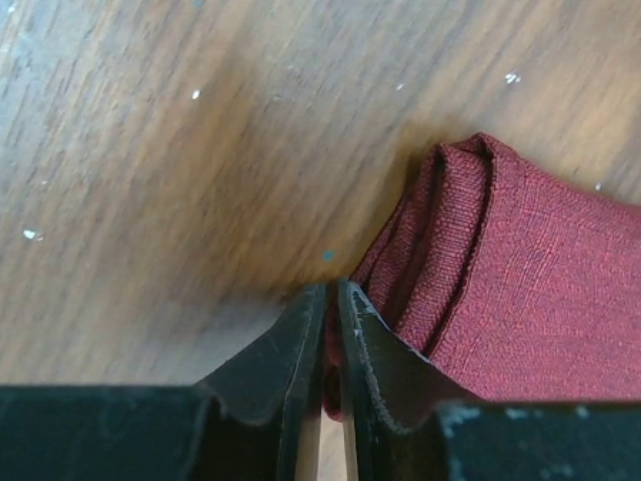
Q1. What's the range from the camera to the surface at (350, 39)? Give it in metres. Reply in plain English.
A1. In this image, the depth of the surface at (350, 39) is roughly 0.127 m.

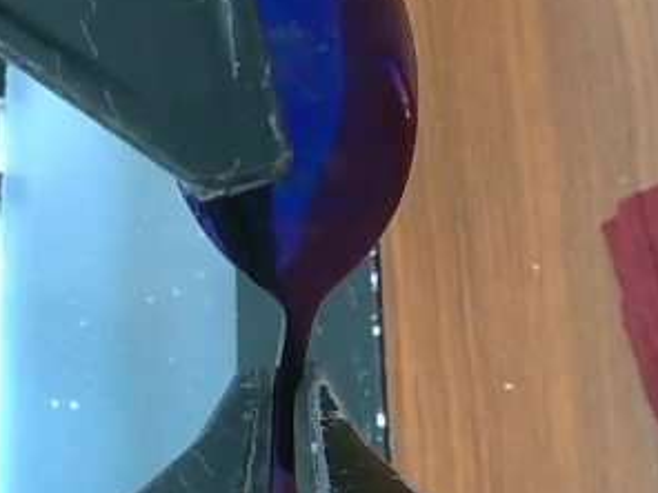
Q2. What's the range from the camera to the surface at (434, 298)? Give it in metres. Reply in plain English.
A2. In this image, the depth of the surface at (434, 298) is roughly 0.391 m.

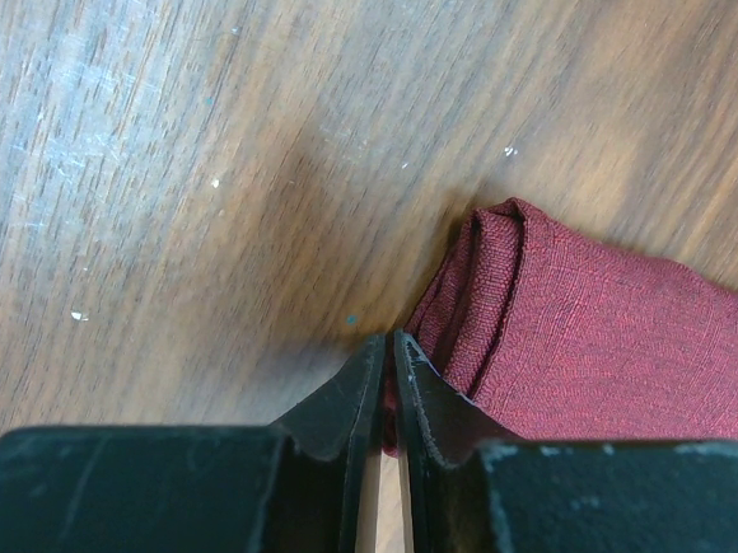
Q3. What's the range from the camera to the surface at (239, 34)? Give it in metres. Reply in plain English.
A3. In this image, the depth of the surface at (239, 34) is roughly 0.114 m.

